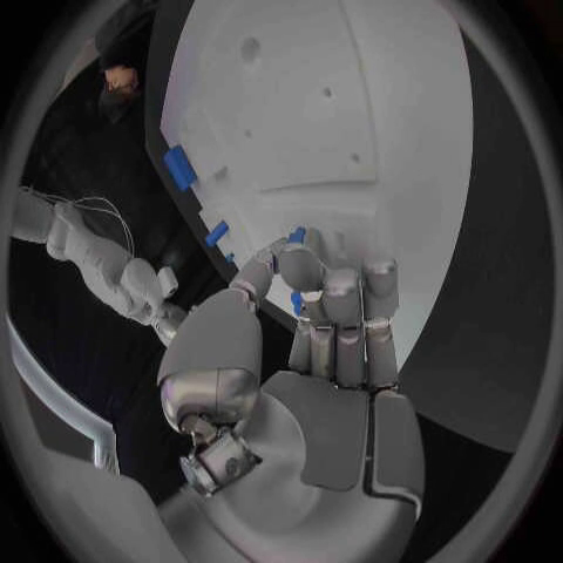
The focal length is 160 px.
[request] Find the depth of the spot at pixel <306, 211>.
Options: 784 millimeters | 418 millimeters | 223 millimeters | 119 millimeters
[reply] 119 millimeters
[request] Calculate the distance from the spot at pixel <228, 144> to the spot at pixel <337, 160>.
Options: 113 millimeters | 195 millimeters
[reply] 113 millimeters
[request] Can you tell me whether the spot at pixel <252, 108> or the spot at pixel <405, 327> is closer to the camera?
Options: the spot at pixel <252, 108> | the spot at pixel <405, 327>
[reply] the spot at pixel <252, 108>
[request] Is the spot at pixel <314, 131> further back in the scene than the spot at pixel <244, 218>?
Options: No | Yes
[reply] No
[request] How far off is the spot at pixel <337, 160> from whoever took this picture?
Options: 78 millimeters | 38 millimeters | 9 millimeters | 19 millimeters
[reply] 78 millimeters
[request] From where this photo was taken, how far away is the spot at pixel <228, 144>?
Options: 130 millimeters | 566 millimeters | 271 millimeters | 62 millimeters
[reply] 130 millimeters
